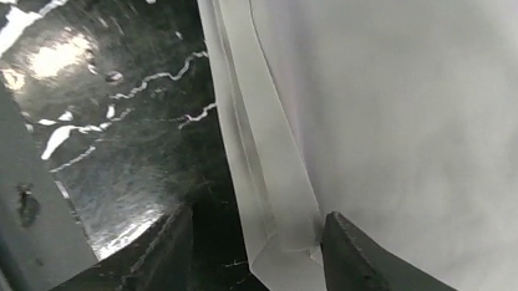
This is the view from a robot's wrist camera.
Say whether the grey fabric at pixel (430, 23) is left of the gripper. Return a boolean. False
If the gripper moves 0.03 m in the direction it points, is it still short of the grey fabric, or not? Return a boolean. True
